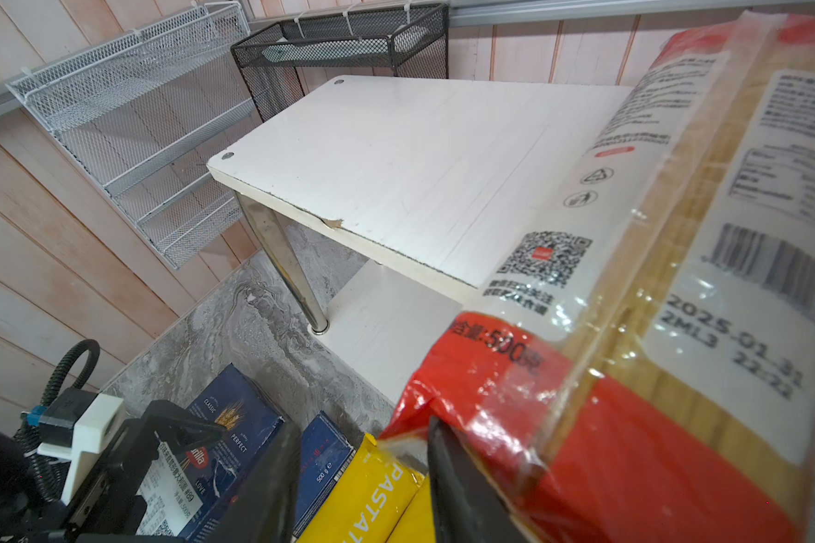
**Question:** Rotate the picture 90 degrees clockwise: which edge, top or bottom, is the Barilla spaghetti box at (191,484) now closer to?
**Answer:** top

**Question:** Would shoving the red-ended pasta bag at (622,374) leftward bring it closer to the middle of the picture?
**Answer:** yes

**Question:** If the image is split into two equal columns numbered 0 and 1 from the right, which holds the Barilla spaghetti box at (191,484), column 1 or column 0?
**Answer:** column 1

